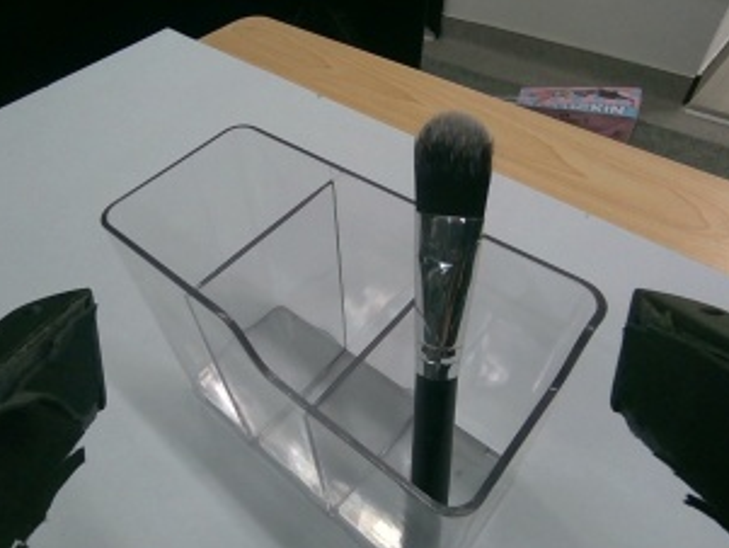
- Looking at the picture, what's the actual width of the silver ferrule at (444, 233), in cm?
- It's about 1.3 centimetres across.
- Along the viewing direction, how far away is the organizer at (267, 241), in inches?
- Roughly 6.1 inches from the viewpoint.
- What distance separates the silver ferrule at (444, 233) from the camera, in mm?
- Around 133 millimetres.
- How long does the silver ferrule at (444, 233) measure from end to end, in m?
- I'd say 0.044 metres.
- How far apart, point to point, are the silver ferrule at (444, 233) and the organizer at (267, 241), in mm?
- They're about 51 millimetres apart.
